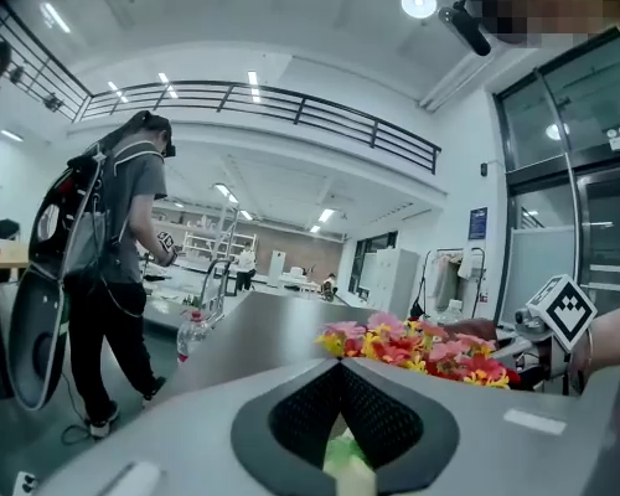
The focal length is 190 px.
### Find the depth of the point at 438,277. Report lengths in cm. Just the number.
197.3

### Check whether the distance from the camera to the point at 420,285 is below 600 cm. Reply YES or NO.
YES

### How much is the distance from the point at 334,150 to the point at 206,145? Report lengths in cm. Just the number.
189.1

